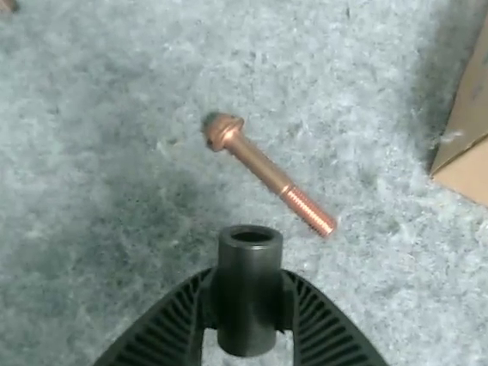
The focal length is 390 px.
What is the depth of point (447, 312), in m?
0.172
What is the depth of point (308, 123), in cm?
19.2
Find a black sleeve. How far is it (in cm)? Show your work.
Location: (251, 258)
Edges: (245, 224), (249, 356)
Apparent size = sqrt((249 - 245)^2 + (356 - 224)^2) = 132 px
Physical size ≈ 4.0 cm
Distance = focal length * physical size / apparent size = 390 * 4.0 / 132 = 11.8 cm
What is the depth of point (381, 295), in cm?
17.0
